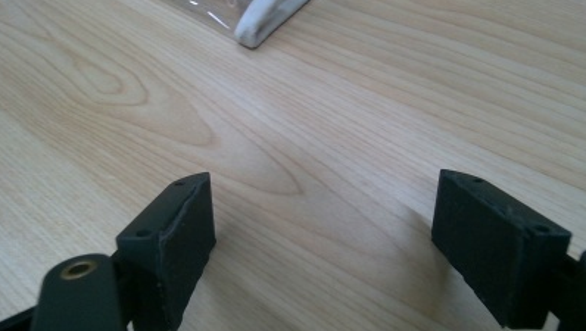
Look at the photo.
> The point at x=281, y=209 is how far from the camera?
A: 179 mm
B: 109 mm
C: 486 mm
D: 295 mm
B
> What's the distance to the point at x=125, y=269 from the camera position?
A: 29 mm
B: 124 mm
C: 61 mm
D: 256 mm
C
> Is the point at x=389, y=243 farther from the camera than the point at x=467, y=134, or is it the other way around?
A: the point at x=389, y=243
B: the point at x=467, y=134
B
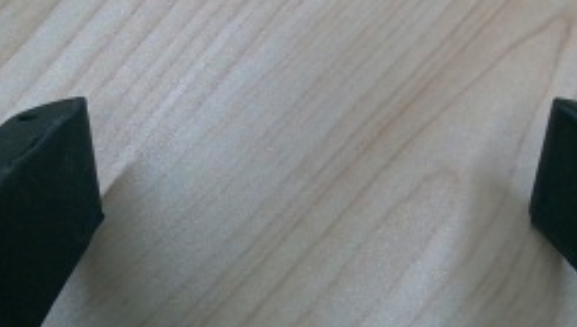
> The point at x=105, y=117 is how far from the camera?
A: 107 mm
B: 47 mm
C: 71 mm
A
> What's the distance to the point at x=15, y=202 from the camera position?
A: 65 mm
B: 15 mm
C: 32 mm
A
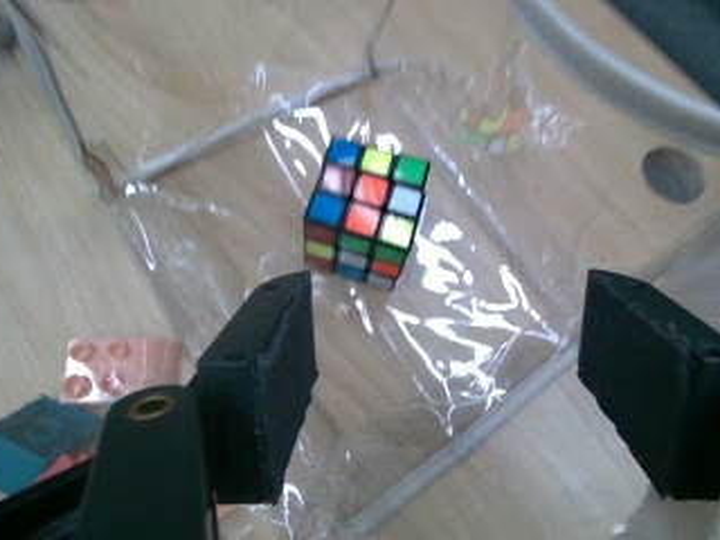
> The point at x=394, y=291 is how far from the camera?
A: 1034 mm
B: 292 mm
C: 1945 mm
D: 550 mm
B
> What's the distance to the point at x=327, y=430 from the camera position?
A: 125 mm
B: 262 mm
B
